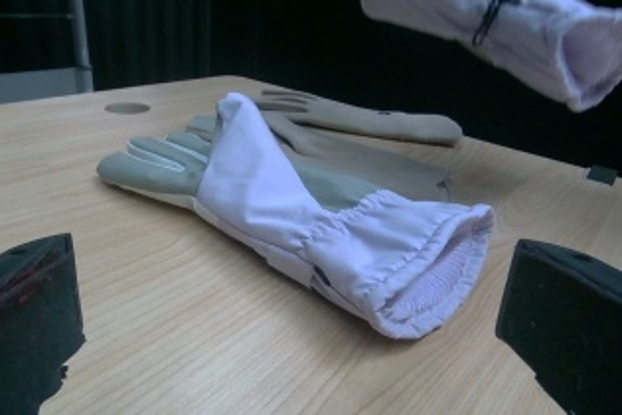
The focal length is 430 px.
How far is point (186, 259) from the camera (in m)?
0.23
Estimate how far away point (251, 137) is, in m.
0.26
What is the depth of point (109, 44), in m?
1.08
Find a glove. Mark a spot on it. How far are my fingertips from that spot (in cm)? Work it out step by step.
Where the fingertips would meet: at (285, 266), depth ~ 11.4 cm
Glove: at (389, 253), depth ~ 19.0 cm
Ahead = object depth - fingertip depth = 19.0 - 11.4 = 7.6 cm
Right of the fingertips ~ 5.3 cm
Down from the fingertips ~ 0.0 cm
Distance = sqrt(ahead**2 + right**2 + down**2) = sqrt(7.6**2 + 5.3**2 + 0.0**2) = 9.3 cm
